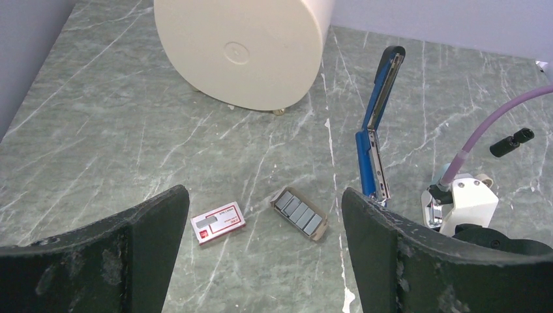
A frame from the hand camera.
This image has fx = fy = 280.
depth at point (43, 270): 6 centimetres
depth at point (124, 97): 47 centimetres
depth at point (162, 265): 11 centimetres
depth at point (344, 187): 47 centimetres
depth at point (295, 81): 40 centimetres
